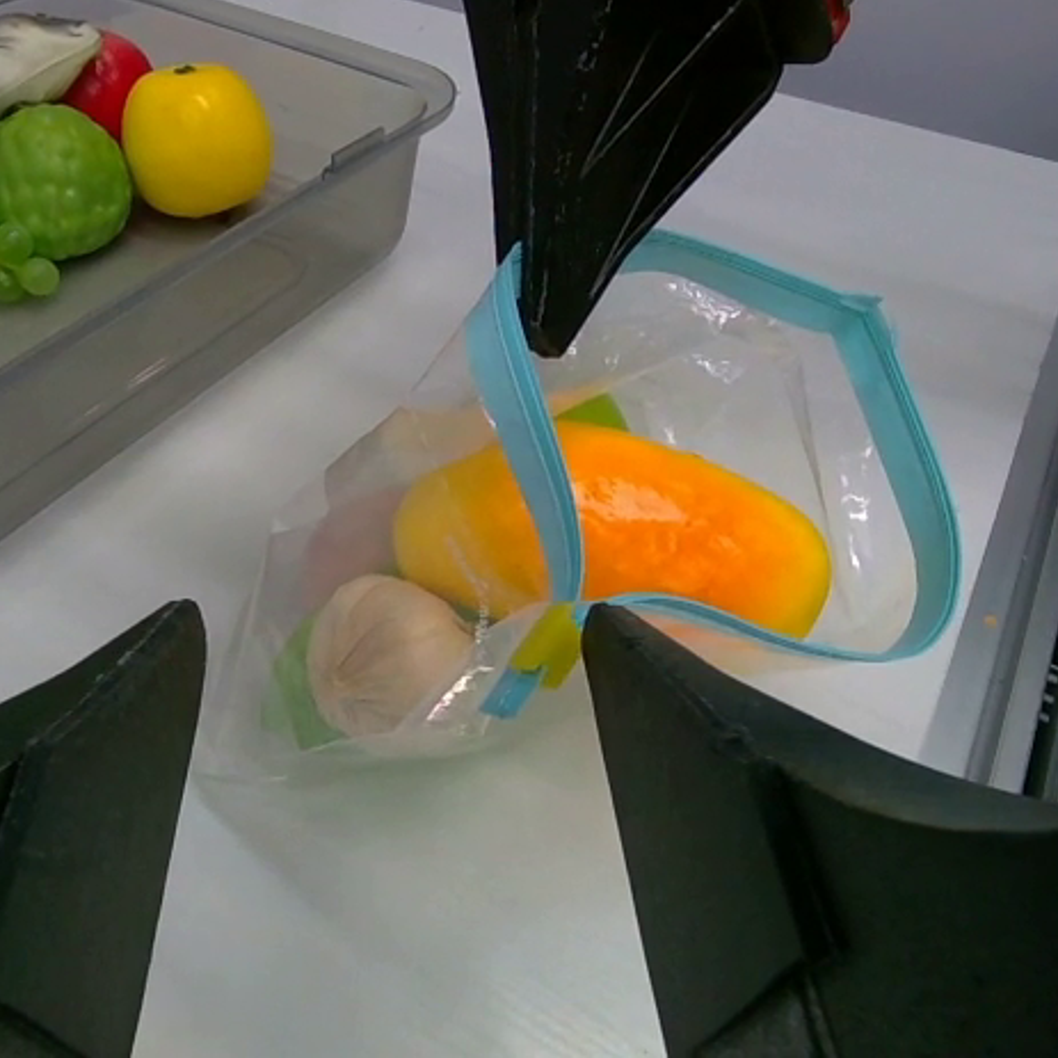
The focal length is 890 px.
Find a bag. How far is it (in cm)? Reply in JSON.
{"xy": [636, 439], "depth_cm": 24.1}
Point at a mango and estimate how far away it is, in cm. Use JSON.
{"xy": [672, 522], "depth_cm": 22.3}
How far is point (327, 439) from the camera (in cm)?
38.8
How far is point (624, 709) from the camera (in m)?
0.14
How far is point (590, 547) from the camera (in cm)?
22.2
